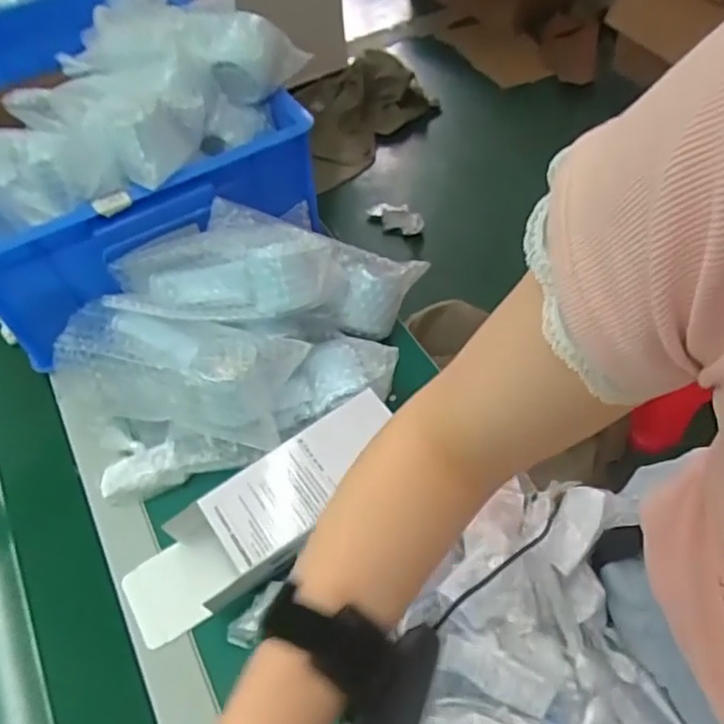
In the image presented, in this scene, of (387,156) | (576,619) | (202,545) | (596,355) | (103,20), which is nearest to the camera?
(596,355)

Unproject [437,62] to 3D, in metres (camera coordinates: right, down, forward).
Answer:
(0.264, -1.051, 2.264)

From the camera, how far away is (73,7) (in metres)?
0.771

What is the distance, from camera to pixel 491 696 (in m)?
0.414

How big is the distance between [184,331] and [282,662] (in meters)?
0.339

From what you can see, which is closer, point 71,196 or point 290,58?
point 71,196

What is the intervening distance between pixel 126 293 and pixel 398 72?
185.8 centimetres

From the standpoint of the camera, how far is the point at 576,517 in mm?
481

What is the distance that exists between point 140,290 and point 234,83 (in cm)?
21.8

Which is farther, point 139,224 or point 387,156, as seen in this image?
point 387,156

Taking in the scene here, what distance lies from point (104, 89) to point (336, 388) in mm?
354

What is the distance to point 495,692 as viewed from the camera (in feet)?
1.359

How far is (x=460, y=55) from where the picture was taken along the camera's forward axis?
229.6cm

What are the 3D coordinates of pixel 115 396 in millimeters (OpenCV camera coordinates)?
(-212, 30, 556)

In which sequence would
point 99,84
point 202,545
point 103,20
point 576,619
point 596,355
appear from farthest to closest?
1. point 103,20
2. point 99,84
3. point 202,545
4. point 576,619
5. point 596,355

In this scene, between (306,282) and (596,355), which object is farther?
(306,282)

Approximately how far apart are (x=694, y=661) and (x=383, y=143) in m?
1.955

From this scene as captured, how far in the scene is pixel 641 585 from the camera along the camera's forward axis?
0.433m

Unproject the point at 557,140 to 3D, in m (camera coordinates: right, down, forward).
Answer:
(0.754, -0.853, 2.484)

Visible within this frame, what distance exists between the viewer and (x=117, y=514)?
56.0cm

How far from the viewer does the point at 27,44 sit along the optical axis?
78.8 centimetres

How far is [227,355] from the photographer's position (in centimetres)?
51.1

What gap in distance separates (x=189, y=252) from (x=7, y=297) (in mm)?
162
